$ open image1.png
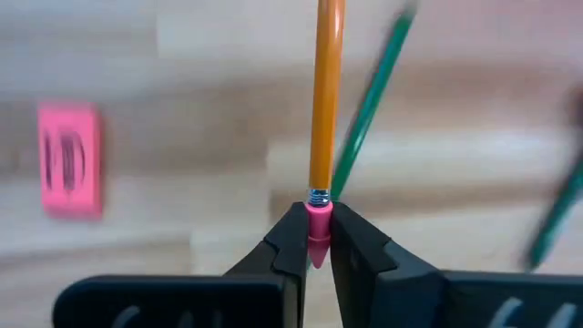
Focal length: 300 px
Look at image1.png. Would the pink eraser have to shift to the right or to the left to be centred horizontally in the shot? Right.
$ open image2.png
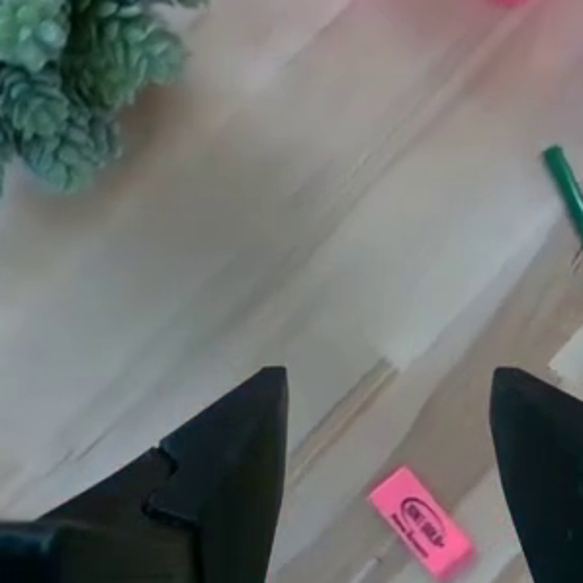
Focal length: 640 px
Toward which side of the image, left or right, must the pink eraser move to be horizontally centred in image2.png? Left.
